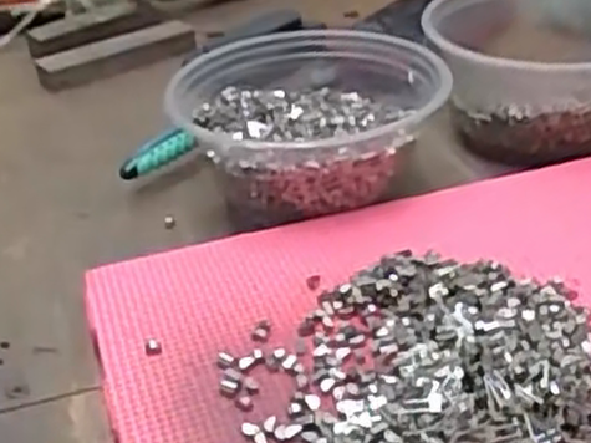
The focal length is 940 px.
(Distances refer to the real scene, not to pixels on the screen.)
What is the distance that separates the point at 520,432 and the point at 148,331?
15.0 centimetres

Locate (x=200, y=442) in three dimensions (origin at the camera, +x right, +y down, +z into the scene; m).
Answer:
(-0.032, 0.075, 0.320)

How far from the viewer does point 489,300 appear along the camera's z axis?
0.363m

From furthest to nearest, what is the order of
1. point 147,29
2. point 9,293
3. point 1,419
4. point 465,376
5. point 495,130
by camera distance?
1. point 147,29
2. point 495,130
3. point 9,293
4. point 1,419
5. point 465,376

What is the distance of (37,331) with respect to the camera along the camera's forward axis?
402mm

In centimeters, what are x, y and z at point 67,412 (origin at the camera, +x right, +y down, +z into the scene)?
(-8.7, 7.3, 36.1)

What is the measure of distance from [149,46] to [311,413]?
1.317 feet

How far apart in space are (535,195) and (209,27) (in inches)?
12.97

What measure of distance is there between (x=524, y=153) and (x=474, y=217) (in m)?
0.061

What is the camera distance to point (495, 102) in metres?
0.495

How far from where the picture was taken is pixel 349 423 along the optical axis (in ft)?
1.038

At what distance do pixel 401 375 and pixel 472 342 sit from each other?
0.098ft

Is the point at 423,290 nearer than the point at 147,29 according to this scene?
Yes

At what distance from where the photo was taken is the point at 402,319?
36.4 cm

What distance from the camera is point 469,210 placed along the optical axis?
452mm

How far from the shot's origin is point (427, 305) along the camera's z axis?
366mm

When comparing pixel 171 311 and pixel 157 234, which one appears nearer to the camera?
pixel 171 311

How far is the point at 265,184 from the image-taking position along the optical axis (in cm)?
43.5

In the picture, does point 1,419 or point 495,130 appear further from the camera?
point 495,130

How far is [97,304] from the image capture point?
398 mm

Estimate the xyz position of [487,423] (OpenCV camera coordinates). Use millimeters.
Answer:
(63, 67, 308)

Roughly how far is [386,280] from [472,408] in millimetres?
78

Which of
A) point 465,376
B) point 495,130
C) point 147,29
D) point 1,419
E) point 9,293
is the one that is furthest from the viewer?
point 147,29
